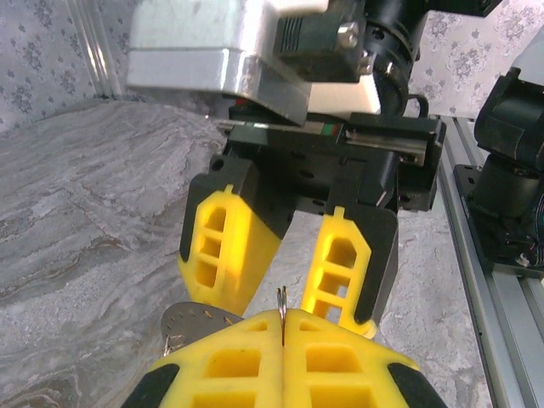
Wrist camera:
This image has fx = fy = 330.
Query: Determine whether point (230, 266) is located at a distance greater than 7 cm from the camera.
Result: yep
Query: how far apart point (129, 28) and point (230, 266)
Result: 75.6 cm
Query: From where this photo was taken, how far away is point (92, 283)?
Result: 30.4 cm
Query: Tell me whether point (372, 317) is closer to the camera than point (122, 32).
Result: yep
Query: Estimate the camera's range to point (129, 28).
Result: 70.4 cm
